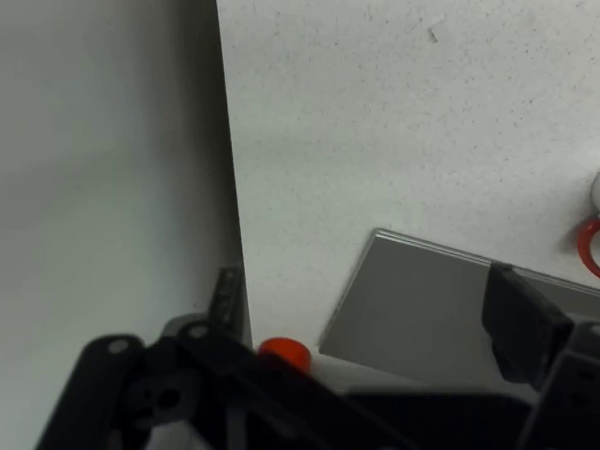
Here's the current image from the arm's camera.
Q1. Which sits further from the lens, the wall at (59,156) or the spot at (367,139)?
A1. spot at (367,139)

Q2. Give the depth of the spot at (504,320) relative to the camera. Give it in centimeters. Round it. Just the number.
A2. 15

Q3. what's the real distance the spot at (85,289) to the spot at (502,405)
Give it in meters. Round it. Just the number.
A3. 0.40

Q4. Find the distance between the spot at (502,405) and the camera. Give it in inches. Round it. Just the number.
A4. 4

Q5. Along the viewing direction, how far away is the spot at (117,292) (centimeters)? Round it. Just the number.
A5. 46

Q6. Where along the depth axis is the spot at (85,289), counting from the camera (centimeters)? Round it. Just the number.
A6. 41

